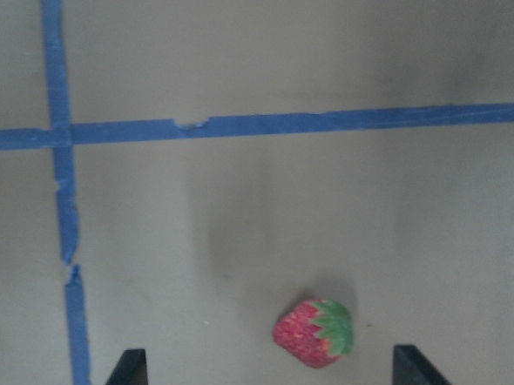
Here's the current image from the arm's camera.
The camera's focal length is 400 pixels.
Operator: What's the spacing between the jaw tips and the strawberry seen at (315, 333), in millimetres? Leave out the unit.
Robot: 35
